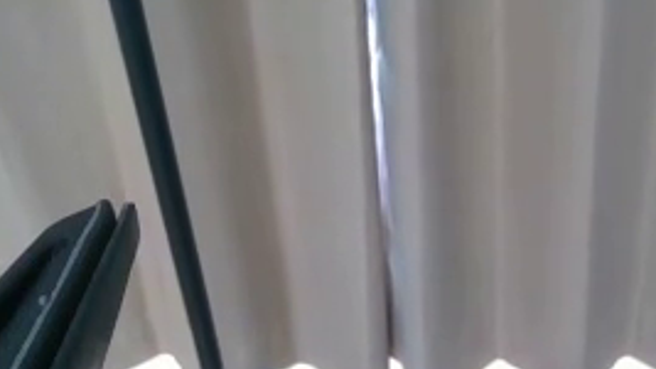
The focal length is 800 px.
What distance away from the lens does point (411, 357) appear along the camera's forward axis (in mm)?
993

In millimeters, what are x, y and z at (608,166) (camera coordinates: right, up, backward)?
(292, 19, -840)

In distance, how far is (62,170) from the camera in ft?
3.047

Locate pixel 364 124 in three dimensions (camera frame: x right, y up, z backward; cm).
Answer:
(3.7, 5.9, -81.4)

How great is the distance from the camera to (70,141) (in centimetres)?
90.7

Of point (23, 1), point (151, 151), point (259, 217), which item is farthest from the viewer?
point (259, 217)

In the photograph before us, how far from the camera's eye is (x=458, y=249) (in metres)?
0.923

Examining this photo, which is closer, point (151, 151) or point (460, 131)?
point (151, 151)

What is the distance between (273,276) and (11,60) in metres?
0.387

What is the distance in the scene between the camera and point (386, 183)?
85.6cm

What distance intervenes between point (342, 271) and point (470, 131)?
230mm

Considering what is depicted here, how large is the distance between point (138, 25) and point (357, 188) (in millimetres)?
328

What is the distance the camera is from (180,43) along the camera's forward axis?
807 mm

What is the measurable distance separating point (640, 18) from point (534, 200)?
0.711 ft

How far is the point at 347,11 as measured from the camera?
0.748 meters

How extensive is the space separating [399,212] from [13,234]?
474mm

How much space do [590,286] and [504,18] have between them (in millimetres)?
336

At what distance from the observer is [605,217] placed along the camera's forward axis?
0.877 meters

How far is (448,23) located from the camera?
0.777 metres

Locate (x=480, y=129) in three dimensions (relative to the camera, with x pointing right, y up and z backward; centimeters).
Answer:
(15.8, 5.7, -84.3)

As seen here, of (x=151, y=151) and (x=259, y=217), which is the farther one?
(x=259, y=217)

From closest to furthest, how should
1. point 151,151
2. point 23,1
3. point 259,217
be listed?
1. point 151,151
2. point 23,1
3. point 259,217
